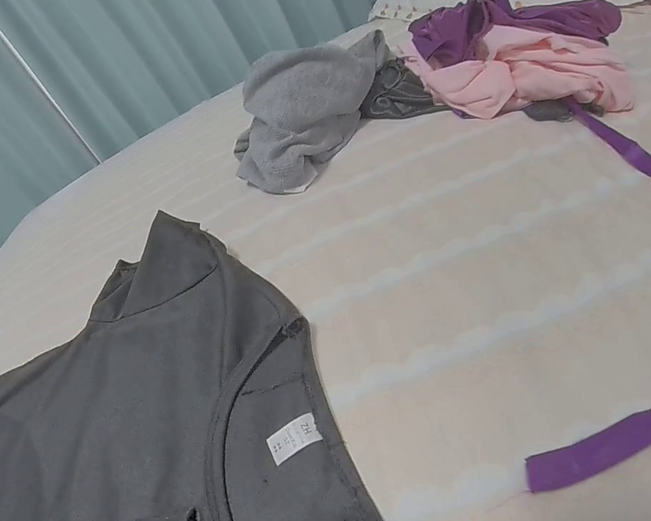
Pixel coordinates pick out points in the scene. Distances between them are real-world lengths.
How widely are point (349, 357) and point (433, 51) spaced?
38.3cm

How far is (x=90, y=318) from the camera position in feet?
1.130

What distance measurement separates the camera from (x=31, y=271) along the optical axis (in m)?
0.636

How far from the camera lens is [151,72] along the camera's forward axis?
1394 millimetres

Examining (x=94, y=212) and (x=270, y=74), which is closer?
(x=270, y=74)

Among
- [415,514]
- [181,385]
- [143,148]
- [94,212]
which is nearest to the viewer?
[415,514]

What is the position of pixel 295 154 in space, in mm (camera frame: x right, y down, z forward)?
(-28, -113, 404)

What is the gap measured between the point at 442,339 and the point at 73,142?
1.823 metres

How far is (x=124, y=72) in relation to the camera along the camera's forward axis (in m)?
1.361

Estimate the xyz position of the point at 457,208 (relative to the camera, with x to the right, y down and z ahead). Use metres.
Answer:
(0.108, -0.043, 0.315)

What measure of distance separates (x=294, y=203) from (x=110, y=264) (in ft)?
0.942

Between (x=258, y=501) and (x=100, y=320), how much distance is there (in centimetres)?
27.5

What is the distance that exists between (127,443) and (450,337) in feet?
0.747

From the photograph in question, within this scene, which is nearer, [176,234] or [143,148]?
[176,234]

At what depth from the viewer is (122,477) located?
7.60 inches

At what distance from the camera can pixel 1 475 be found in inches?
8.11

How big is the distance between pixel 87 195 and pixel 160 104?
0.721 m

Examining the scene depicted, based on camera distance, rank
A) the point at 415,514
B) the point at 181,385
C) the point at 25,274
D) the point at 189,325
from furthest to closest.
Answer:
1. the point at 25,274
2. the point at 189,325
3. the point at 181,385
4. the point at 415,514

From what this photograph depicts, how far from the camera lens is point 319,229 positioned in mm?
352

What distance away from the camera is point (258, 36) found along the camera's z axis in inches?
56.12

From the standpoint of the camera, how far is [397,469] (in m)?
0.170

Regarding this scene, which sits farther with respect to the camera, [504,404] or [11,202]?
[11,202]

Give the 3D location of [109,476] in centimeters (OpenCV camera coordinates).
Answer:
(-14.1, 14.7, 19.4)
